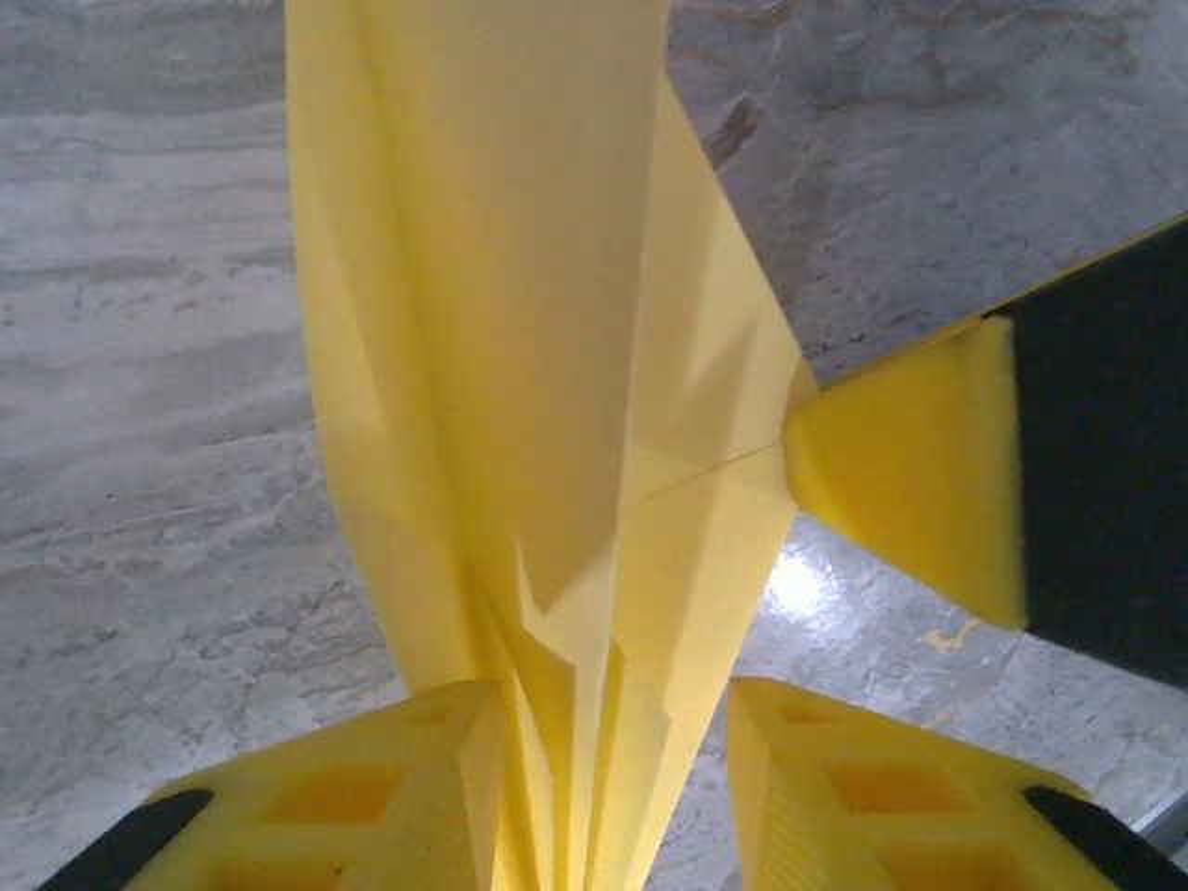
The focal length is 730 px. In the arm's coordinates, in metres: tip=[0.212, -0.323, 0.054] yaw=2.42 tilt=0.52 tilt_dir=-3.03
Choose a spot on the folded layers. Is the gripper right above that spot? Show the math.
Folded layers: at (539, 335)
Going straight down, the gripper lands at: (552, 648)
Gap right in the image ≈ 0.000 m
Gap up in the image ≈ 0.052 m
Image right, in the arm's axes = (cos(yaw), sin(yaw)) = (cos(2.42), sin(2.42)) = (-0.751, 0.661)
Image up, in the arm's axes = (-sin(yaw), cos(yaw)) = (-0.661, -0.751)
Move = gap right * image right + gap up * image up = 0.000 * (-0.751, 0.661) + 0.052 * (-0.661, -0.751) = (-0.034, -0.039) m
New position = tip + move = (0.212, -0.323) + (-0.034, -0.039) = (0.178, -0.362) m
Distance to move = sqrt((-0.034)^2 + (-0.039)^2) = 0.052 m
Lined up (within 0.02 m)? 0.052 >= 0.02, so no
